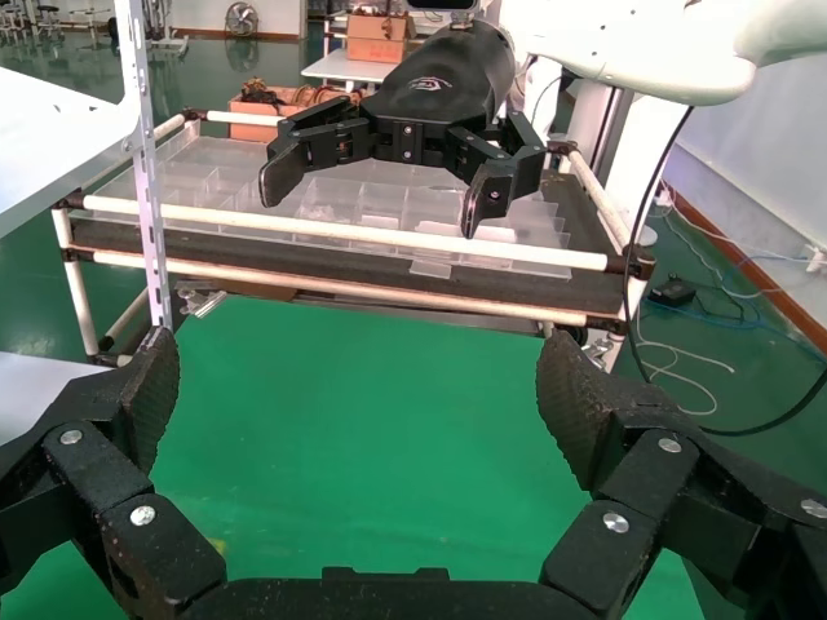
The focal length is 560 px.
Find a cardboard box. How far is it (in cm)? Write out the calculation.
Pixel: (380, 35)
Edge pixels: (347, 38), (407, 40)
Span in pixels = √((407 − 347)² + (40 − 38)²) = 60 px
Actual span ≈ 37.6 cm
Depth = focal length × actual span ÷ span in pixels = 560 × 37.6 ÷ 60 = 350.9 cm
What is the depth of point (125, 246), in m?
1.113
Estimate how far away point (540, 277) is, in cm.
100.5
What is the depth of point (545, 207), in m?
1.180
